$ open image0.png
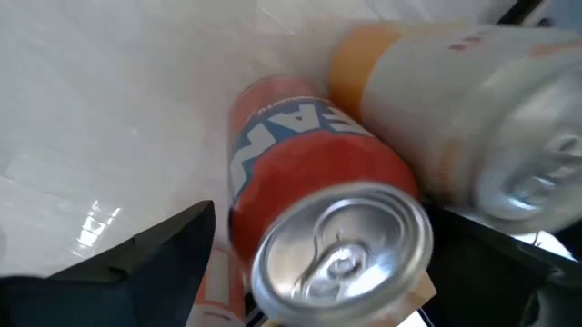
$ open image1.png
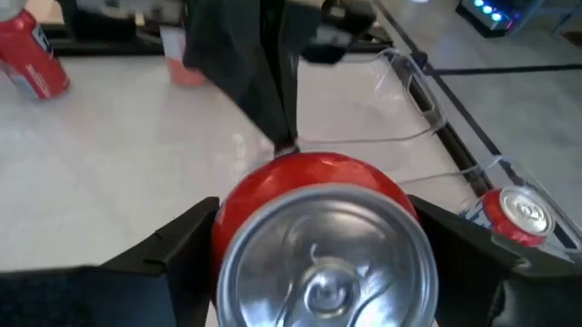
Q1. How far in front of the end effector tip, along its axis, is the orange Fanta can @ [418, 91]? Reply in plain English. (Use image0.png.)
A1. That'd be 0.5 inches.

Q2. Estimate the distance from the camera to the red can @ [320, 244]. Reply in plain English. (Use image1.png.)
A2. Its depth is about 2.9 inches.

